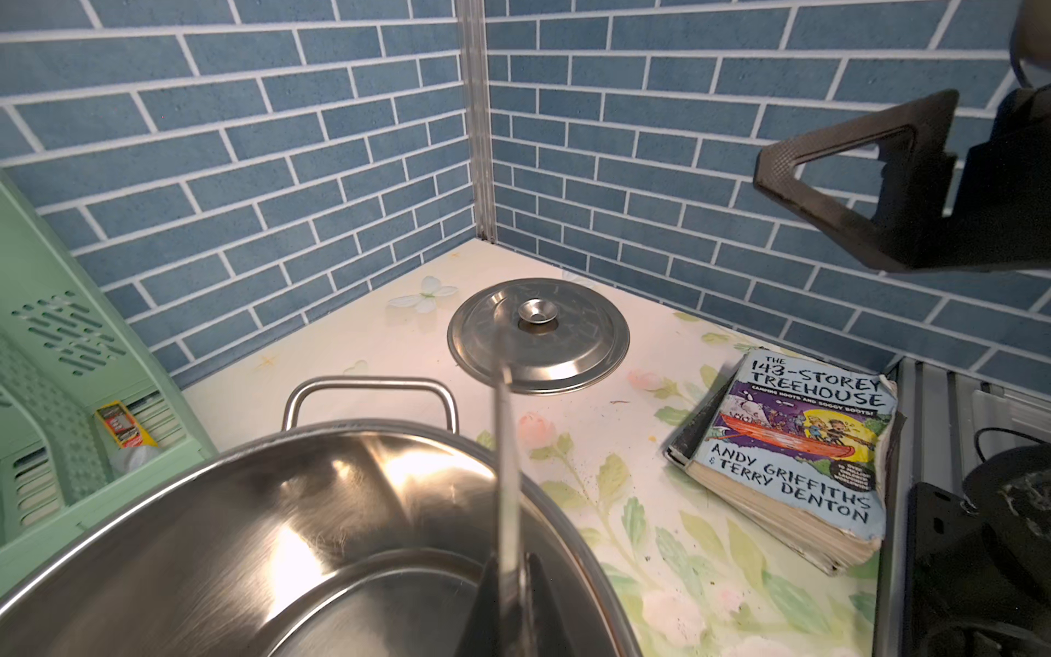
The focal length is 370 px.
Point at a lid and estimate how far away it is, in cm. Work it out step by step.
Location: (567, 336)
Opposite edges: (448, 336), (628, 336)
Apparent size = 628 - 448 = 180 px
Actual size ~ 25.4 cm
Distance from the camera = focal length * actual size / apparent size = 370 * 25.4 / 180 = 52.2 cm
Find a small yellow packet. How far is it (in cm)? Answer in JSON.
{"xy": [126, 430], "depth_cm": 41.2}
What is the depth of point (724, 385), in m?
0.417
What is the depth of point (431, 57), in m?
0.595
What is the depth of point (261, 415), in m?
0.435
